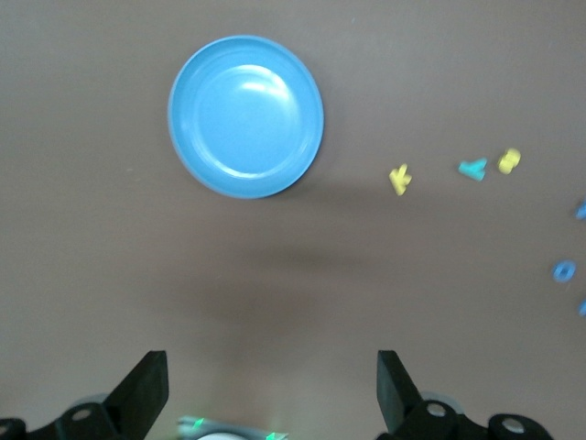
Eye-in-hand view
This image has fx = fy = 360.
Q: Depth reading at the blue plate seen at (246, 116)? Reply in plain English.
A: Around 0.463 meters.
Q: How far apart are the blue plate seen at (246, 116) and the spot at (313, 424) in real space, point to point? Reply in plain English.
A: It comes to 0.515 meters.
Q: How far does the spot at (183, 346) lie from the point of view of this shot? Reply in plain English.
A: Somewhere near 0.583 meters.
